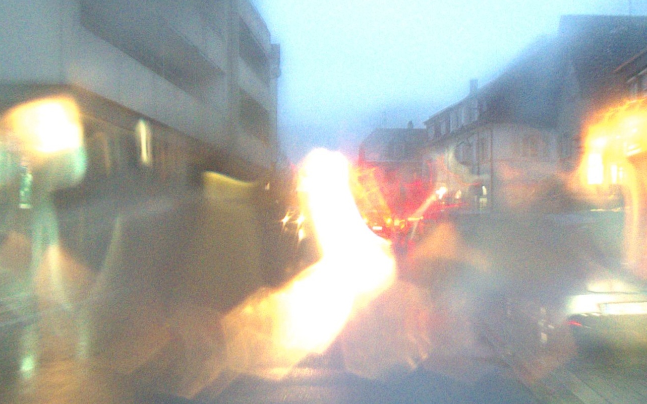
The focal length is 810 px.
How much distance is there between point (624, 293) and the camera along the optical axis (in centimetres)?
816

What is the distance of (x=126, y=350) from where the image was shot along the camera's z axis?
30.3 ft

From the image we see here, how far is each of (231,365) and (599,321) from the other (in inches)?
148

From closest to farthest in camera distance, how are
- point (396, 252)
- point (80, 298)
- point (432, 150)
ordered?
point (80, 298)
point (396, 252)
point (432, 150)

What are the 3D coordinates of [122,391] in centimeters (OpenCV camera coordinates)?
(-174, 157, 723)

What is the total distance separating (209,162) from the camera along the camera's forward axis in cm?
3290

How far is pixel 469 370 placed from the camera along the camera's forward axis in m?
7.83

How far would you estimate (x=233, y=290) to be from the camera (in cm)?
2751

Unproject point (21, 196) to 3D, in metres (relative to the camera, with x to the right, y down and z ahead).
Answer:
(-6.90, -0.11, 19.24)

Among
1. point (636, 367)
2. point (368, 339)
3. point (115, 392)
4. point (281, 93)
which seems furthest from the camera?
point (281, 93)

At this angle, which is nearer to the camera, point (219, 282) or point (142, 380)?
point (142, 380)

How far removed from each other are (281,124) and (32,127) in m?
34.2

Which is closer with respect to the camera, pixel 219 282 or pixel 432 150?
pixel 219 282

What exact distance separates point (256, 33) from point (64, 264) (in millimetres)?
21711

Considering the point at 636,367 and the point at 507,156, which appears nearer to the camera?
the point at 636,367

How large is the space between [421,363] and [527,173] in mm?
50256

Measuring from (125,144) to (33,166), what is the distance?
541 centimetres

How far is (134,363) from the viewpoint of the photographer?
840 centimetres

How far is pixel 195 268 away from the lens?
22702 mm

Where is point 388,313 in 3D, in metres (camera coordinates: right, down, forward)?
(0.98, 1.60, 12.27)

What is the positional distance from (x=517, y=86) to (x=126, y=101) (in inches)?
1655

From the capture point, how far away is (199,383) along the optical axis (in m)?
7.25

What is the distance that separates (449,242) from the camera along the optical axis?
78.5 feet
